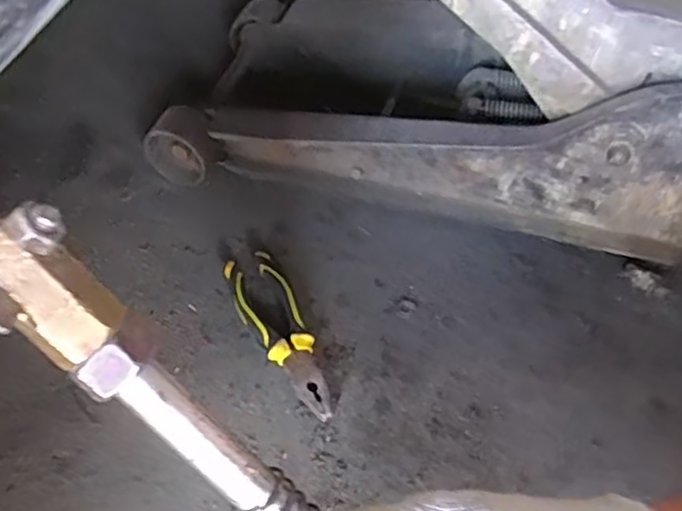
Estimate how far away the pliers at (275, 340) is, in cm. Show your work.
Opposite edges: (236, 256), (319, 420)
Real size parallel to the image plane: about 17.8 cm
Size in pixels = sqrt((319 - 236)^2 + (420 - 256)^2) = 184 px
Focal length: about 670 px
Distance = focal length * real size / size in pixels = 670 * 17.8 / 184 = 64.8 cm
